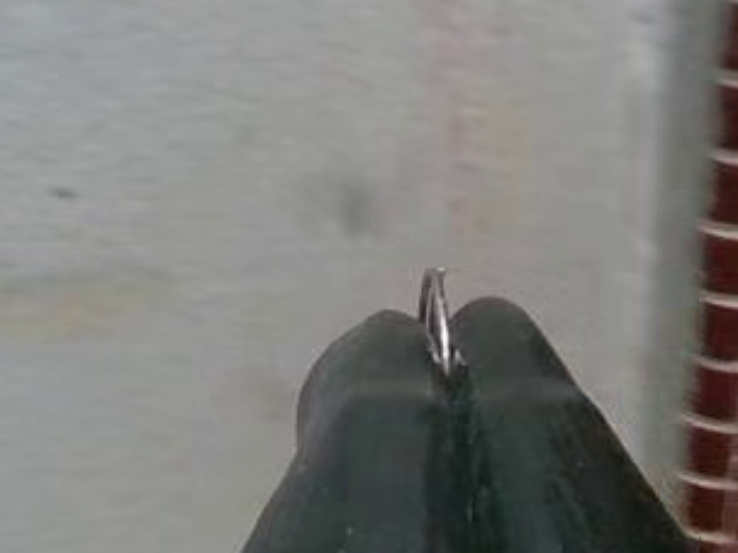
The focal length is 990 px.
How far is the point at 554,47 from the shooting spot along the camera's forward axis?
25.1cm

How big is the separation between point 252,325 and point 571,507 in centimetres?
21.2

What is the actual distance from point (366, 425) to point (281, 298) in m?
0.198

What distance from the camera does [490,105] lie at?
256 mm

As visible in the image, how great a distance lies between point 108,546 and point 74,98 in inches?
5.40

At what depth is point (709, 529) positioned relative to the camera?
283 mm

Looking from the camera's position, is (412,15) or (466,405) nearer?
(466,405)

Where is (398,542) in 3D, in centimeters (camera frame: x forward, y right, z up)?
(6.2, 0.2, -1.7)

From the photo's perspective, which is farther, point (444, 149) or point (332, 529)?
point (444, 149)

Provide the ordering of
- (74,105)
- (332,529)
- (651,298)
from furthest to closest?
1. (651,298)
2. (74,105)
3. (332,529)

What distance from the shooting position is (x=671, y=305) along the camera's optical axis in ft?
0.906

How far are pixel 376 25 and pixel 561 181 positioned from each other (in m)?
0.066

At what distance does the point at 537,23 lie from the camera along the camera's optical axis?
248 mm

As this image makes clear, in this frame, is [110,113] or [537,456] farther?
[110,113]

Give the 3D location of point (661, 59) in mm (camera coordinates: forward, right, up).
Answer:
(255, 75, 56)

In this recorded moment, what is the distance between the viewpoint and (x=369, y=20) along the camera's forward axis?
24.3cm

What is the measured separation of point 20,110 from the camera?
0.239 meters

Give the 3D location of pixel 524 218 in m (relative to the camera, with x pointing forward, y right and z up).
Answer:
(0.269, 0.043, 0.016)

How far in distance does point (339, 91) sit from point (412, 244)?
1.84 inches

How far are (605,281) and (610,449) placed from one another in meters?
0.213

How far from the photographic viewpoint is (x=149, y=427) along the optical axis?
0.280 m

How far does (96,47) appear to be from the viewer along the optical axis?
0.774 feet

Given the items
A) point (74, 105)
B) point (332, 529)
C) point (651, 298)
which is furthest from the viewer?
point (651, 298)
